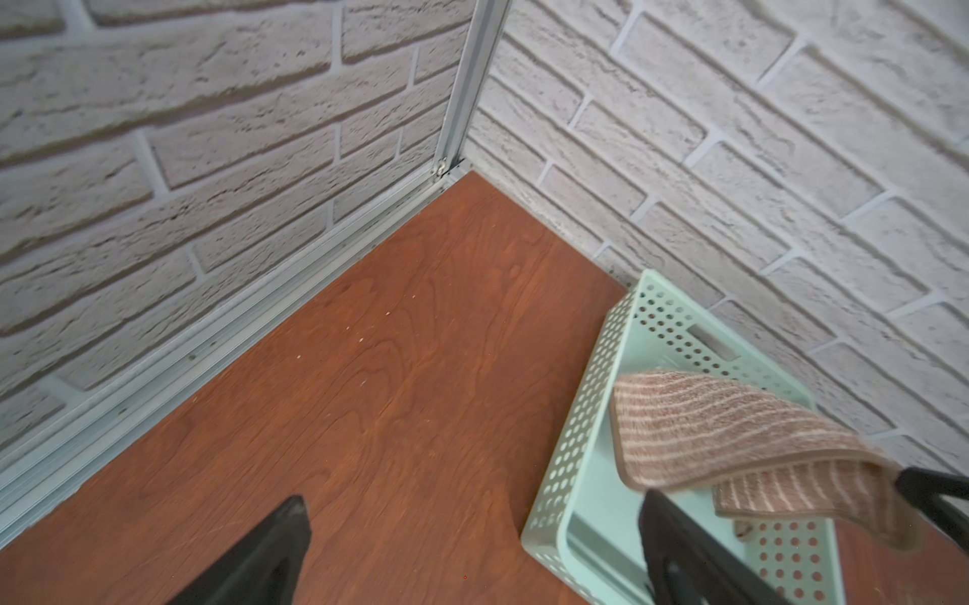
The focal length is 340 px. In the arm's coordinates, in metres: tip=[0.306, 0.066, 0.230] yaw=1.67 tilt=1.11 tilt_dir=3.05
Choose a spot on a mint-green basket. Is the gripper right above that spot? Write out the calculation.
Mint-green basket: at (661, 333)
Where the gripper would land: (378, 538)
Error right in the image ≈ 0.339 m
Error up in the image ≈ 0.225 m
Image right, in the arm's axes = (cos(yaw), sin(yaw)) = (cos(1.67), sin(1.67)) = (-0.099, 0.995)
Image up, in the arm's axes = (-sin(yaw), cos(yaw)) = (-0.995, -0.099)
Move = error right × image right + error up × image up = 0.339 × (-0.099, 0.995) + 0.225 × (-0.995, -0.099) = (-0.257, 0.315) m
Target = tip + move = (0.306, 0.066) + (-0.257, 0.315) = (0.049, 0.381) m
Length of the move = √((-0.257)² + 0.315²) = 0.407 m
Lined up (within 0.02 m)? 0.407 ≥ 0.02, so no
